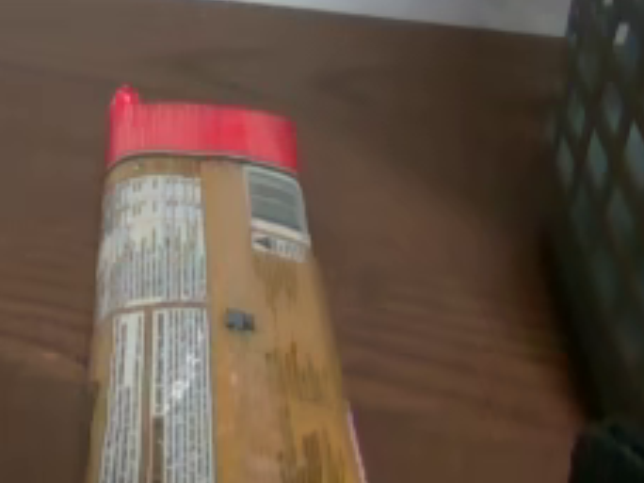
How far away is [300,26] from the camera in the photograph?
59.1 centimetres

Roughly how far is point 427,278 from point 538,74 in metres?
0.232

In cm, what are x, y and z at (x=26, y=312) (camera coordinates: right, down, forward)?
(-11.3, 2.8, 34.3)

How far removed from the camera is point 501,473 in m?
0.332

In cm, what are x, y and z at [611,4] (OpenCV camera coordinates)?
(10.6, -9.0, 36.8)

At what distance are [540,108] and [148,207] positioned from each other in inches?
10.88

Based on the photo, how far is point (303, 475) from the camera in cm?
27.6

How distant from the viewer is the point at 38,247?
37.4 cm

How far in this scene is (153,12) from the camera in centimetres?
57.3

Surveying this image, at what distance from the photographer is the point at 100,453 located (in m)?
0.265

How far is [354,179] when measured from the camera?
460 mm

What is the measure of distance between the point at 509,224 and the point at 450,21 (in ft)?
0.727

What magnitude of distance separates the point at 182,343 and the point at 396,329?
107mm

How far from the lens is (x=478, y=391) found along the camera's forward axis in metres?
0.361

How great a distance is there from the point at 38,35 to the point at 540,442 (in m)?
0.357

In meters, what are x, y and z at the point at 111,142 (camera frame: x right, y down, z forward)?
(-0.095, -0.044, 0.406)

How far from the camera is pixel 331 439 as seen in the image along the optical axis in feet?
0.967

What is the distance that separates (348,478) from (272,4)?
1.306ft
